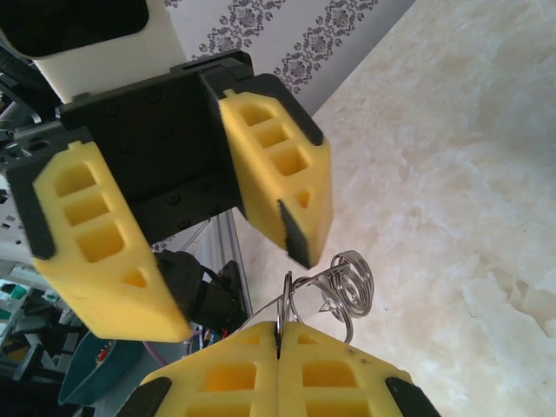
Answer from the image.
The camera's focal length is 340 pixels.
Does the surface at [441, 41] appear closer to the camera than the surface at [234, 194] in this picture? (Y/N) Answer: N
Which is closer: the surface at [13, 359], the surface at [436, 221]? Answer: the surface at [436, 221]
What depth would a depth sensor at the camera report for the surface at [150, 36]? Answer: 124mm
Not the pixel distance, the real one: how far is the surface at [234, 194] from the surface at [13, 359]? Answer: 3633mm
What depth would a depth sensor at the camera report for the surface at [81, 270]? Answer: 84mm
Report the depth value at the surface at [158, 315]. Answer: 83mm
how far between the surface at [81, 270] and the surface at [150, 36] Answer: 88mm
